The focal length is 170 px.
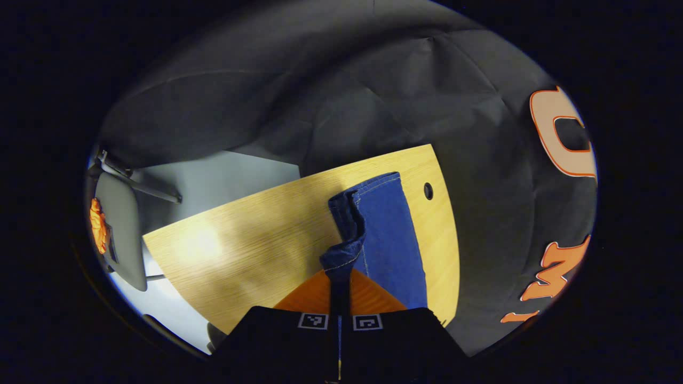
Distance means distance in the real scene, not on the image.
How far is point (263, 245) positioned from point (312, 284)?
0.536 feet

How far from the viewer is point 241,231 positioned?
0.22 m

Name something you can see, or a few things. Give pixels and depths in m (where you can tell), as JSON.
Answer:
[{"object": "table", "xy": [251, 240], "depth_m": 0.227}, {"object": "jeans", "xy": [389, 234], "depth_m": 0.377}, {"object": "grey chair", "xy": [120, 224]}]

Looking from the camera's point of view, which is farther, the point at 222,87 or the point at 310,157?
the point at 310,157

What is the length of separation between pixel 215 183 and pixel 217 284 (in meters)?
1.04

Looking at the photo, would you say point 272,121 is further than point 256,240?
Yes

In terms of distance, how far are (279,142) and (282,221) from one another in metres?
0.80

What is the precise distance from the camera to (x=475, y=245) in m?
0.51

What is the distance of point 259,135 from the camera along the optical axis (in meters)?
0.81

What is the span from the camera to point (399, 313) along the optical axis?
6.4 centimetres

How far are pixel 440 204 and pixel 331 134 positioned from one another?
594mm

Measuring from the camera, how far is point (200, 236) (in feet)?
0.60

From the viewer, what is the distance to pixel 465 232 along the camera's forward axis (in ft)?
1.81

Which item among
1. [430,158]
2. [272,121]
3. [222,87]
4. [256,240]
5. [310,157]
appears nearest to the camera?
[256,240]

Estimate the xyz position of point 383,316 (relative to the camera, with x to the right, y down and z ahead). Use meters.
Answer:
(0.021, 0.069, 0.065)

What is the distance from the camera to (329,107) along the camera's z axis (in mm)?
622

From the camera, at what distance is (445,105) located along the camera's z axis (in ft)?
1.33

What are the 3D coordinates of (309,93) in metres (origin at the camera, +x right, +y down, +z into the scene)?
(-0.123, -0.444, 0.531)
